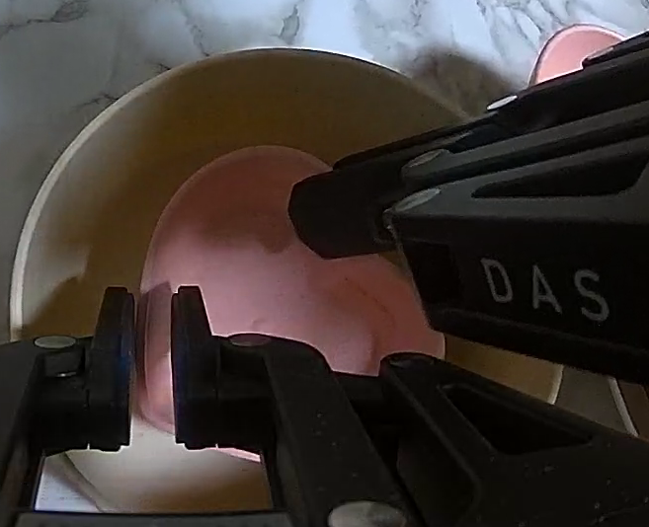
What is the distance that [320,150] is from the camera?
0.17 meters

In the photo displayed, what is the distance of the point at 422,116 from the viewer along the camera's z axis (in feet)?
0.52

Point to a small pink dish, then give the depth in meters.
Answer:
[239, 252], 0.168 meters

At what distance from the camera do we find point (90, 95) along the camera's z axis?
249 millimetres

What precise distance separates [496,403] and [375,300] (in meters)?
0.09

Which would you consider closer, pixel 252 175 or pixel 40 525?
pixel 40 525

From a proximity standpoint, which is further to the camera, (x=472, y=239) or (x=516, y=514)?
(x=472, y=239)

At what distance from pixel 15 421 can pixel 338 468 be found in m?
0.04

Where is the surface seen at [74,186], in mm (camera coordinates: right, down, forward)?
(-49, -15, 140)

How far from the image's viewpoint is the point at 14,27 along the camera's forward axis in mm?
248

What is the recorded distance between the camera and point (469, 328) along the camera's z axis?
0.344ft

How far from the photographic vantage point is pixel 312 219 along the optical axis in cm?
15.9

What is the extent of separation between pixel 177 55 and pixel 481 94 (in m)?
0.13

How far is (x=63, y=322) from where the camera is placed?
14.5cm

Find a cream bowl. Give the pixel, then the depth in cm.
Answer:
(81, 153), 13.9 cm

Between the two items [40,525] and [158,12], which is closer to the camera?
[40,525]

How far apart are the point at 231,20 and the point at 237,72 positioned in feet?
0.47

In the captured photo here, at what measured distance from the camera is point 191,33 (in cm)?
27.3

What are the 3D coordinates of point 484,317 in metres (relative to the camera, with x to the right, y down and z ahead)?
(0.022, 0.008, 0.101)
